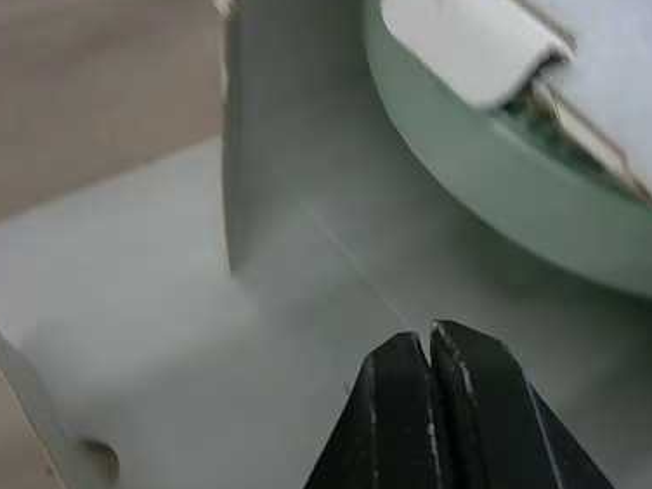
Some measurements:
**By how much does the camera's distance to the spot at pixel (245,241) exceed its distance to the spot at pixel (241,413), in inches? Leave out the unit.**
1.0

